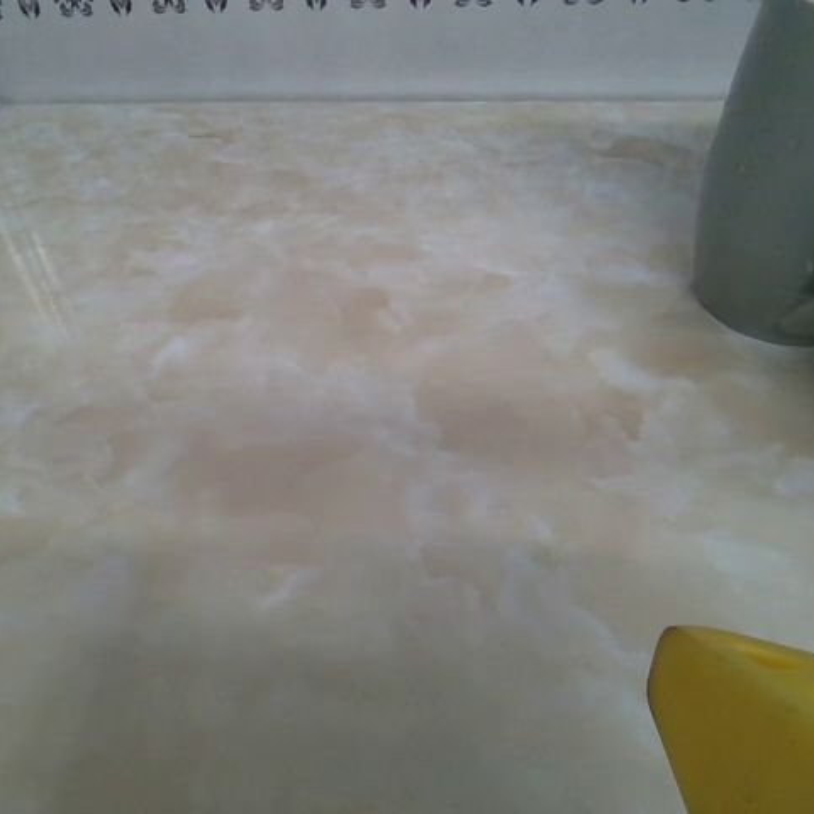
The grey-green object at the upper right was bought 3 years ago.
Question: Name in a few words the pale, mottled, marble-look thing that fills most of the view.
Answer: a marble-patterned surface

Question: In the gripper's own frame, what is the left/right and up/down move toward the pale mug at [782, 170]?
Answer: Roughly 13.0 centimeters to the right and 5.2 centimeters up.

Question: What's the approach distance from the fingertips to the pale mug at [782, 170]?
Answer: Around 12.8 centimeters forward.

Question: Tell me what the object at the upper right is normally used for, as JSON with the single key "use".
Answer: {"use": "holding drinks"}

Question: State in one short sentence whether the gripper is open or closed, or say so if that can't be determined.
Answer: The photo doesn't show enough of the gripper to tell whether it is open or closed.

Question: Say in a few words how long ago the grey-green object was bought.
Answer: 3 years ago

